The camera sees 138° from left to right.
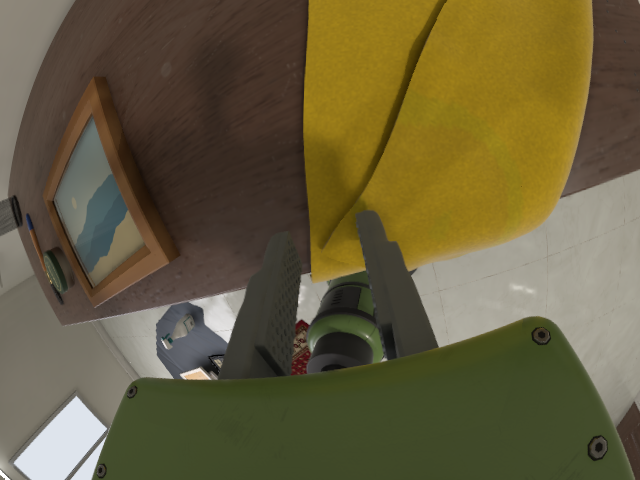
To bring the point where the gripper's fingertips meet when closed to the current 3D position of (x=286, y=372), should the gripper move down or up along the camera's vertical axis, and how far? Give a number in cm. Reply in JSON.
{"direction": "down", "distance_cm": 5.2}

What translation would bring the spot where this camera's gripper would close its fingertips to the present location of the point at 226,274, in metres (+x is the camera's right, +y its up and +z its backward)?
(-0.076, -0.033, -0.048)

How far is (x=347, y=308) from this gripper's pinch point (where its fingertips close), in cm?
34.6

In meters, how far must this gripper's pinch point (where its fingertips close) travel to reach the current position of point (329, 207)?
0.012

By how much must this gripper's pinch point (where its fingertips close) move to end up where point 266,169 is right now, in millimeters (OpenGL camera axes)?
(-36, 36, -9)

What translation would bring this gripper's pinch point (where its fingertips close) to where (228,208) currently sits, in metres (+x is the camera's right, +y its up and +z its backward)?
(-0.066, 0.015, -0.026)

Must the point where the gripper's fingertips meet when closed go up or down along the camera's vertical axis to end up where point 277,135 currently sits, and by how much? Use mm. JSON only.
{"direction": "up", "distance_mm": 54}

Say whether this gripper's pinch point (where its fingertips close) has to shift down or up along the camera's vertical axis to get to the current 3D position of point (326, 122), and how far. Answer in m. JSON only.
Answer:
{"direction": "up", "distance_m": 0.056}

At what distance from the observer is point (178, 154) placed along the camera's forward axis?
166 millimetres

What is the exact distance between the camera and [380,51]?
0.362 feet

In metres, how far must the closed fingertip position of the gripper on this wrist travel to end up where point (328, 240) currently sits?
0.007

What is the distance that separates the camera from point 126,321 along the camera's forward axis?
1832 millimetres

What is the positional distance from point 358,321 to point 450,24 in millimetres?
431

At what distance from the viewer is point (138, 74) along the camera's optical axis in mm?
149

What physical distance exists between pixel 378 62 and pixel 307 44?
0.129ft

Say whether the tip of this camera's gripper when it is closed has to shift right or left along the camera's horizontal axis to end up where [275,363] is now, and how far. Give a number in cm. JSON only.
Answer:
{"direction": "left", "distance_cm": 1.8}

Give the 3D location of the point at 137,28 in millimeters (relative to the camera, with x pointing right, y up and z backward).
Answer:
(-152, 177, -133)

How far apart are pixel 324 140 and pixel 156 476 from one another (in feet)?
0.487

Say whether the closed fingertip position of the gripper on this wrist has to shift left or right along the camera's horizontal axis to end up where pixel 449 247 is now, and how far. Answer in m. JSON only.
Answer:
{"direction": "right", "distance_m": 0.068}

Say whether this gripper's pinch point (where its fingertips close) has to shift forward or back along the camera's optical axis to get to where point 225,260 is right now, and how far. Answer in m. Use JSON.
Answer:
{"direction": "forward", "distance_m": 0.043}
